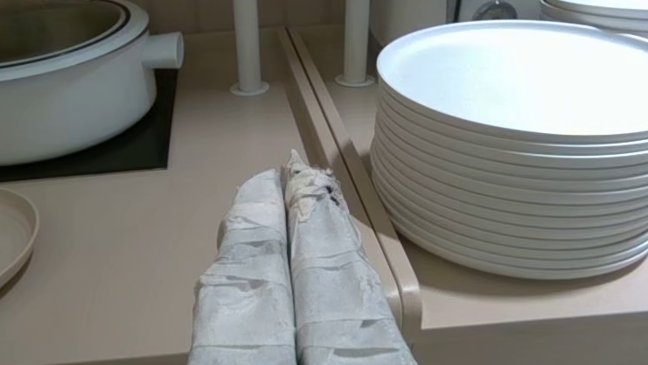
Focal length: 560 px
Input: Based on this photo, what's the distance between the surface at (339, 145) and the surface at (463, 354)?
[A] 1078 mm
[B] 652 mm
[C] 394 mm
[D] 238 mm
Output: D
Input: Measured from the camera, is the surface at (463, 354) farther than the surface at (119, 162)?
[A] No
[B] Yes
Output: A
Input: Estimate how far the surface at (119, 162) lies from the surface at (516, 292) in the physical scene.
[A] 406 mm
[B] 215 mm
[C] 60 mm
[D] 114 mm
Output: A
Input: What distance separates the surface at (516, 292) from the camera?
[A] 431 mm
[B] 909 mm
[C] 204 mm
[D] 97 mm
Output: A
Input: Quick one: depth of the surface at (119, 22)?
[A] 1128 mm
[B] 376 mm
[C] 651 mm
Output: C
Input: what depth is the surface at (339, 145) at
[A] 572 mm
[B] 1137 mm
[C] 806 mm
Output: A
